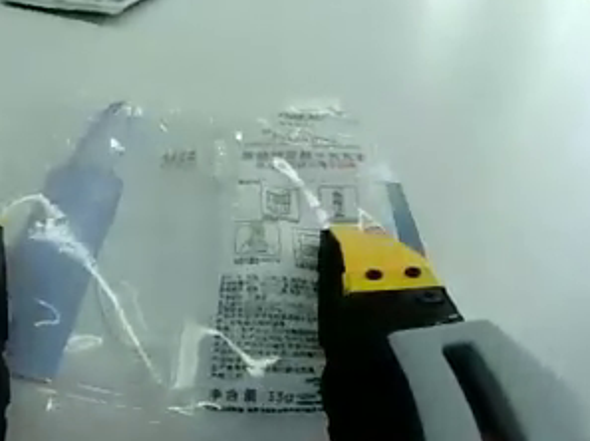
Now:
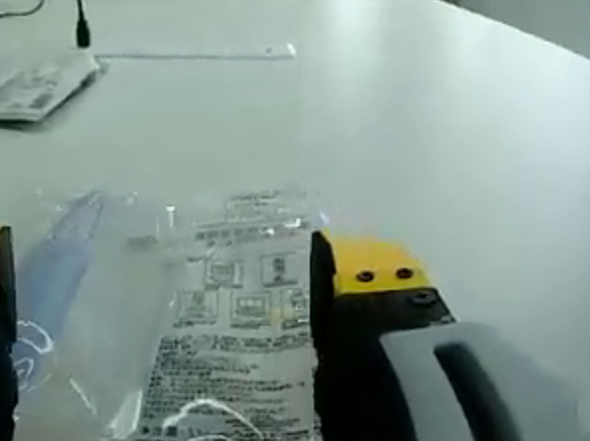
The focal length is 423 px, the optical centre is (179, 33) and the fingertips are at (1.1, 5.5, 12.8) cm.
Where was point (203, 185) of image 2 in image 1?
[269, 101]
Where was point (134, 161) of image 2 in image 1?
[206, 67]
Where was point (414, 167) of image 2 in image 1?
[488, 127]
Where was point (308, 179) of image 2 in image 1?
[375, 112]
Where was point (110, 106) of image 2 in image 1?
[193, 9]
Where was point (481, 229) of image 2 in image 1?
[538, 212]
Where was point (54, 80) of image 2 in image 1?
out of view
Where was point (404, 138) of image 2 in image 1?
[485, 93]
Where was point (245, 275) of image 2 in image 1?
[302, 207]
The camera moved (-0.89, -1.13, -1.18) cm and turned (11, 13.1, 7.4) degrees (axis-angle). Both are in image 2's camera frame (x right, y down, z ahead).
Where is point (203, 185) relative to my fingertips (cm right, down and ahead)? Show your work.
In image 1: (269, 101)
Lens distortion: small
With the camera's turn undone = (269, 101) rotated by (-11, -13.1, -7.4) degrees = (186, 179)
Parallax in x = 186 - 203 = -17 px
Pixels from centre = 186 - 179 = 7 px
Depth = (focal length · move right - pixels from centre · move ahead) / parallax = (423 · (-0.89) - 7 · (-1.18)) / (-17) = (-376.47 - (-8.26)) / (-17) = -368.21 / (-17) = 21.7 cm
Right of the camera ≈ 1.3 cm
Down from the camera ≈ 8.2 cm
Offset = (right, down, depth) - fingertips = (1.3, 8.2, 21.7) - (1.1, 5.5, 12.8) = (0.2, 2.7, 8.9) cm
Between the fingers? no
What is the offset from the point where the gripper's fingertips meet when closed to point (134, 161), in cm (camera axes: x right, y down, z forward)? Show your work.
In image 1: (206, 67)
Lens distortion: too large to triangulate
Depth ≈ 24.9 cm
Right of the camera ≈ -2.8 cm
Down from the camera ≈ 7.9 cm
Offset = (right, down, depth) - fingertips = (-2.8, 7.9, 24.9) - (1.1, 5.5, 12.8) = (-3.9, 2.4, 12.1) cm
Between the fingers? no
